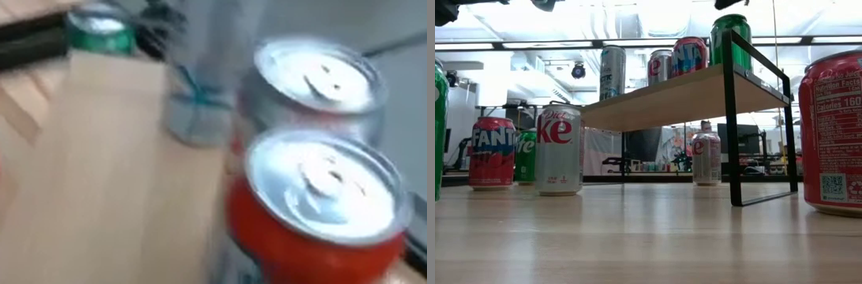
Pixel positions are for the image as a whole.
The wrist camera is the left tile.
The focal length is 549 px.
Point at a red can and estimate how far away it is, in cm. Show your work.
Pixel: (316, 217)
Opposite edges: (225, 230), (391, 265)
Apparent size = sqrt((391 - 225)**2 + (265 - 230)**2) = 170 px
Actual size ~ 5.5 cm
Depth = focal length * actual size / apparent size = 549 * 5.5 / 170 = 17.8 cm
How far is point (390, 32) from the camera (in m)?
2.722
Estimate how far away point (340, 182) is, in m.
0.183
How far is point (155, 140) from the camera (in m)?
0.368
